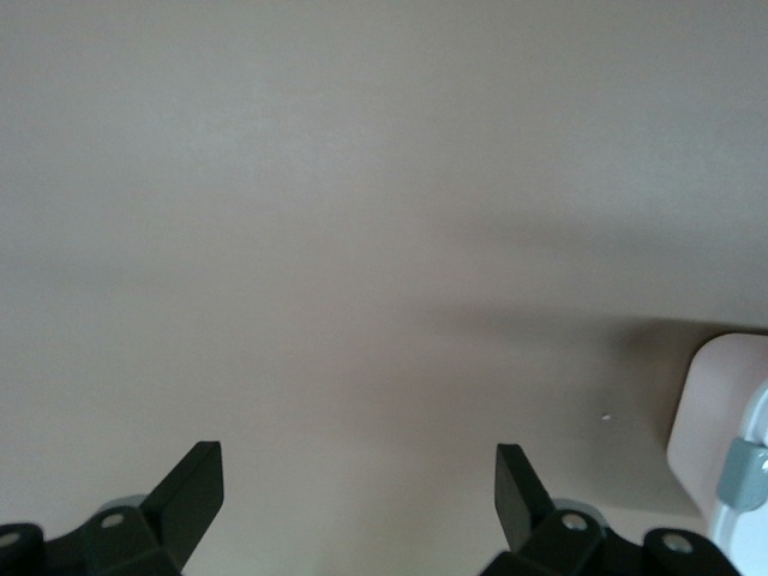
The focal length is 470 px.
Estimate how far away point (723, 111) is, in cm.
47.9
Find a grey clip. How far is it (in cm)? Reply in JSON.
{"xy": [742, 489], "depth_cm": 40.6}
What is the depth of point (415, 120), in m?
0.498
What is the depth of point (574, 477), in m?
0.590
